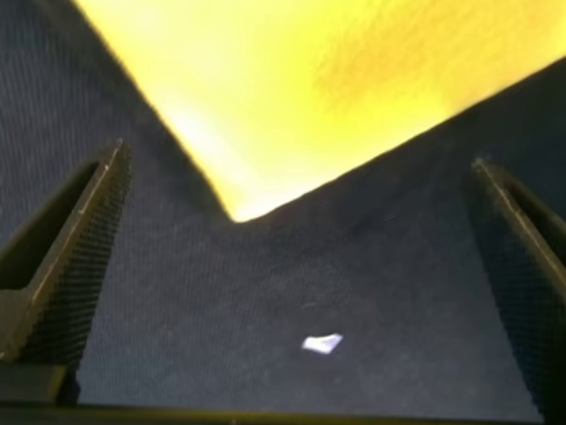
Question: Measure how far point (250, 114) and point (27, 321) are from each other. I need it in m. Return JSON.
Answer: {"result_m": 0.089}

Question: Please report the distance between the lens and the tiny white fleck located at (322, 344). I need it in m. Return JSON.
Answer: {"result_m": 0.193}

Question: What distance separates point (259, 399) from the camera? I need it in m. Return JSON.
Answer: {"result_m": 0.215}

